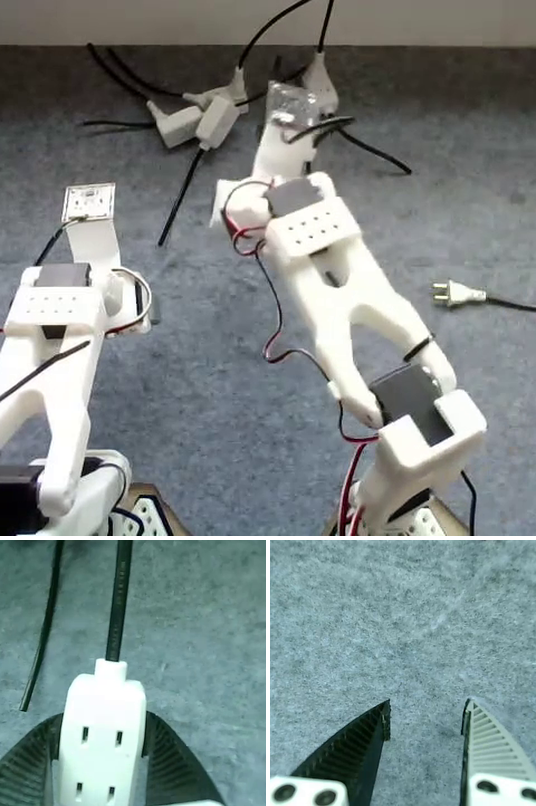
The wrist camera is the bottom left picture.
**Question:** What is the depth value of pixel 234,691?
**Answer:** 19.1cm

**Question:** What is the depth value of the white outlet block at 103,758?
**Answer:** 11.5cm

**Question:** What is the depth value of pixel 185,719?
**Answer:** 19.7cm

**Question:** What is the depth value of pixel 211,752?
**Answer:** 19.2cm

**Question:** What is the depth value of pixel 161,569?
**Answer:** 20.7cm

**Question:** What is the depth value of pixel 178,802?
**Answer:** 8.4cm

